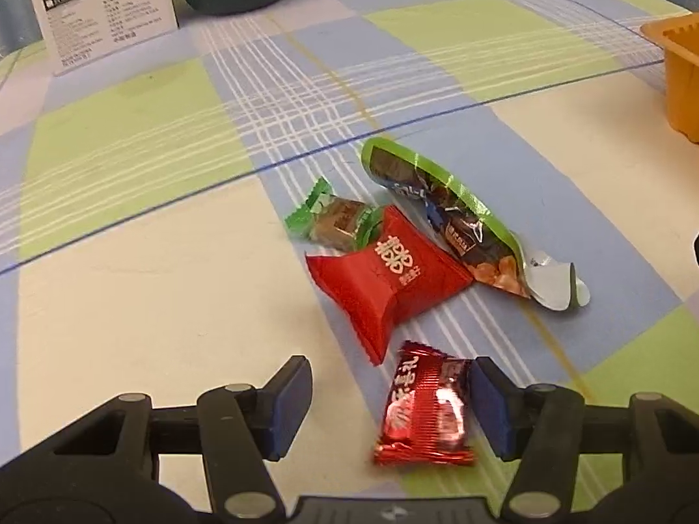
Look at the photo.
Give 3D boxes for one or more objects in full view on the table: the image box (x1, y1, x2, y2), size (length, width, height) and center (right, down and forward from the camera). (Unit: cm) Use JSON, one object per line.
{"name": "green snack packet", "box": [361, 137, 590, 311], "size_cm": [10.4, 2.0, 4.2], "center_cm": [4.8, -1.0, 19.1]}

